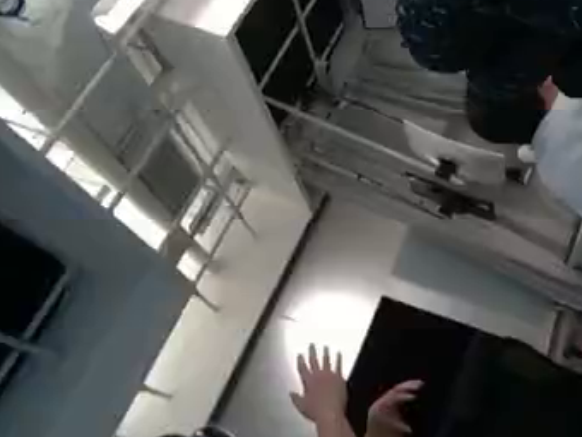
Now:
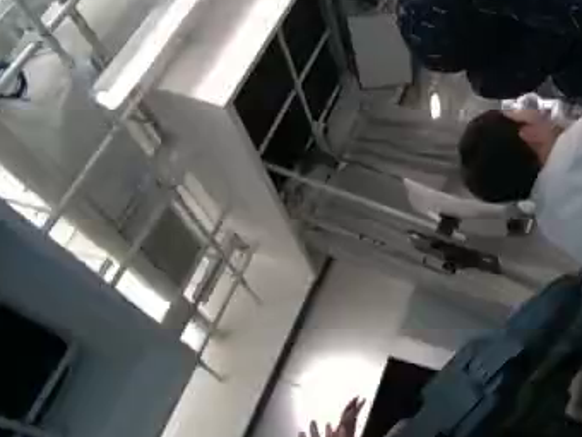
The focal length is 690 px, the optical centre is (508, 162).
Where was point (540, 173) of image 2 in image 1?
[543, 119]
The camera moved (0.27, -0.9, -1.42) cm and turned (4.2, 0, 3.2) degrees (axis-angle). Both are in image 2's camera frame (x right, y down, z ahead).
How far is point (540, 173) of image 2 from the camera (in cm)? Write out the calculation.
In image 1: (543, 119)
Lens distortion: small
Corrected for the turn = (543, 119) rotated by (-4.2, 0, -3.2) degrees = (542, 168)
Parallax in y = 168 - 173 = -5 px, too small to triangulate
Estimated depth ~ 131.0 cm
